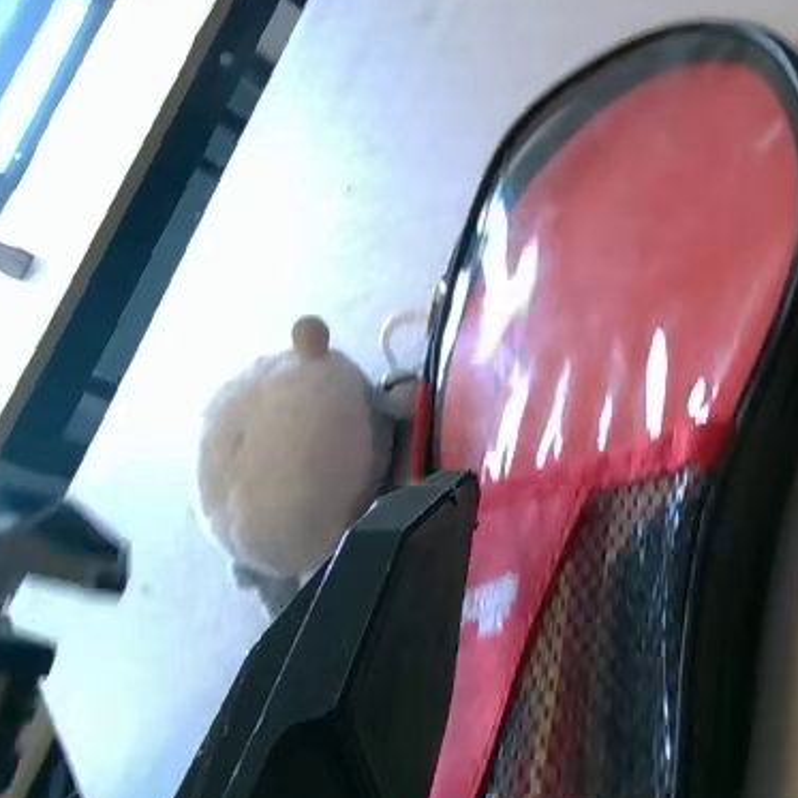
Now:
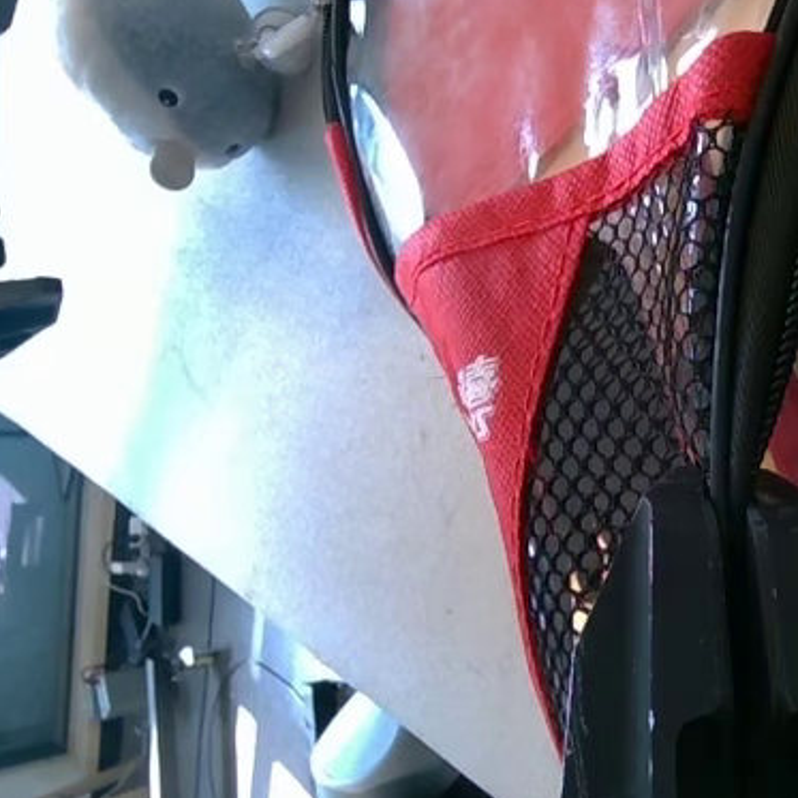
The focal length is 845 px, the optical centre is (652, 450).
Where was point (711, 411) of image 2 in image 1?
moved
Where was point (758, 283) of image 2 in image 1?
moved
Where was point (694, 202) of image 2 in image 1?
moved
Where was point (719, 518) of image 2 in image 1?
moved
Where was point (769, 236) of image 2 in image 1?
moved
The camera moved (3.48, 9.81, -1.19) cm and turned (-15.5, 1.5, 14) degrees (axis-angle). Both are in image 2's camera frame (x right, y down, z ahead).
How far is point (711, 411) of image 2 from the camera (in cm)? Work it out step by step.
Match in image 1: it moved, so can't triangulate
Depth by eye: about 11.9 cm
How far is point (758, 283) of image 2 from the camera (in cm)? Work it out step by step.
Match in image 1: it moved, so can't triangulate
Depth by eye: about 11.6 cm
